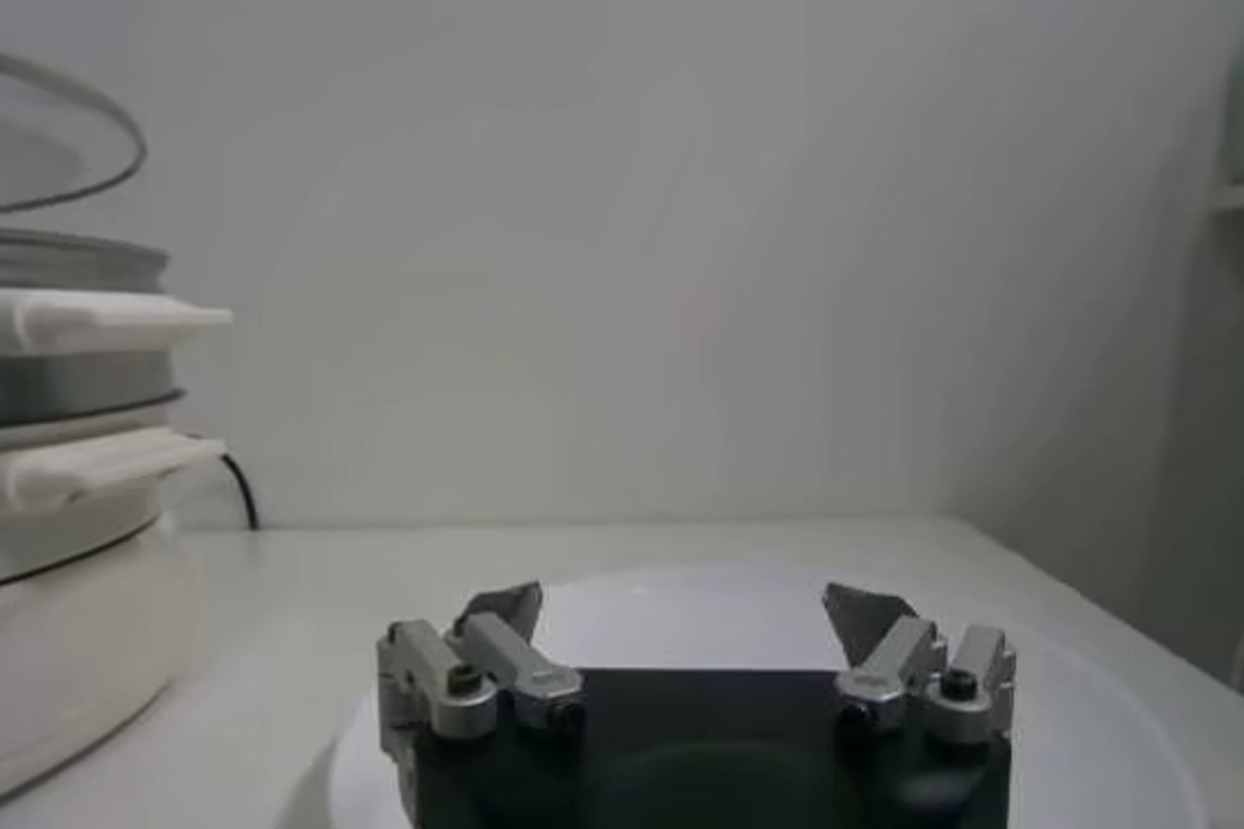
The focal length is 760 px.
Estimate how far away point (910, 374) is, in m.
0.673
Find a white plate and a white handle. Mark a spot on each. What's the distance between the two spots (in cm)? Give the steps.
White plate: at (705, 616), depth ≈ 45.2 cm
White handle: at (28, 322), depth ≈ 27.0 cm
Offset in the image plane ≈ 29.7 cm
Depth offset = 45.2 - 27.0 = 18.2 cm
Distance = sqrt(offset in the image plane^2 + depth offset^2) = sqrt(29.7^2 + 18.2^2) = 34.8 cm
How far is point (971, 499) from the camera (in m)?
0.695
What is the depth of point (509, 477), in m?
0.675
